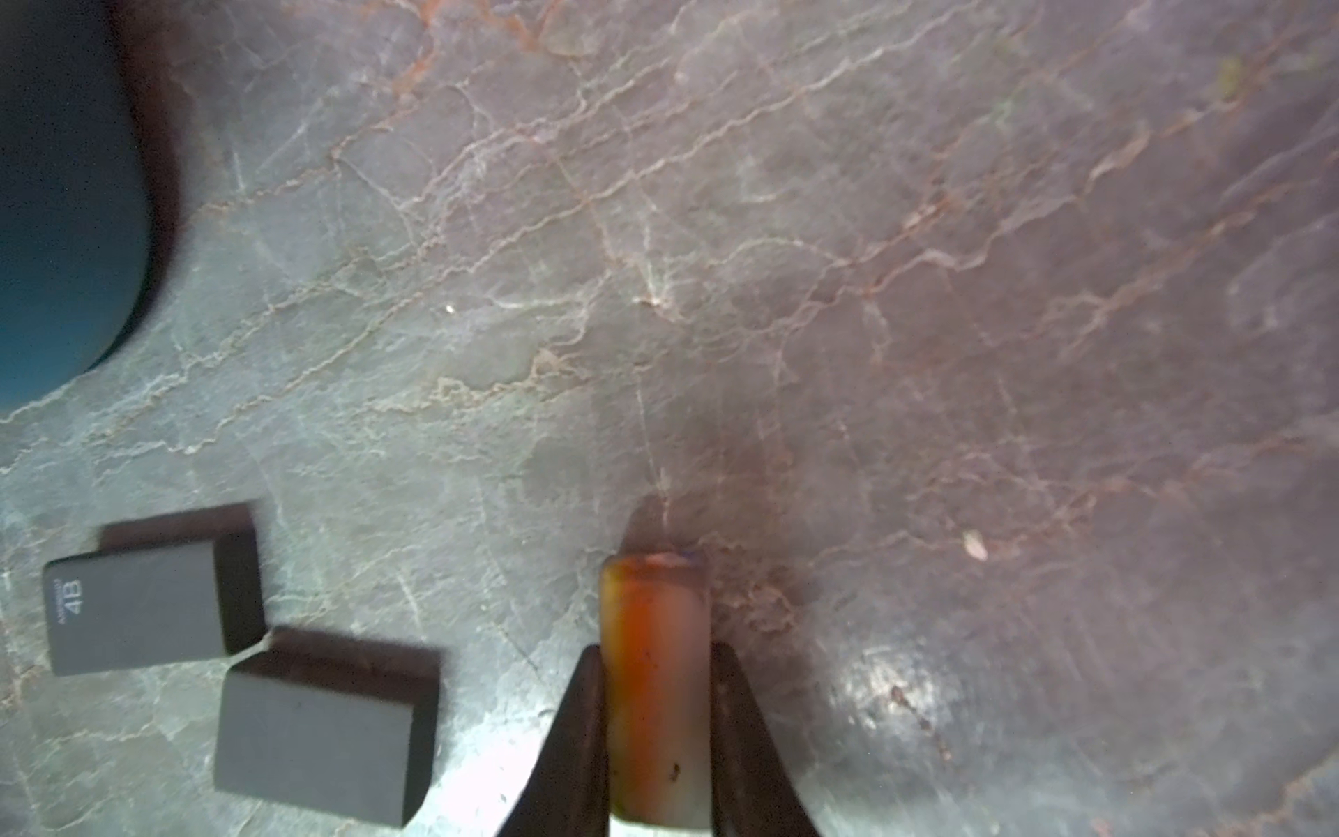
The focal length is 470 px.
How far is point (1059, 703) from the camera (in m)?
0.09
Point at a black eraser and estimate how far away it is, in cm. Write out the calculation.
Position in the image: (328, 727)
Edges: (220, 716), (432, 756)
Span in pixels = sqrt((432 - 220)^2 + (756 - 716)^2) = 216 px
Real span: about 4.7 cm
Depth = focal length * real span / span in pixels = 470 * 4.7 / 216 = 10.2 cm
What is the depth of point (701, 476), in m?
0.10
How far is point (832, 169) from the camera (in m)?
0.10
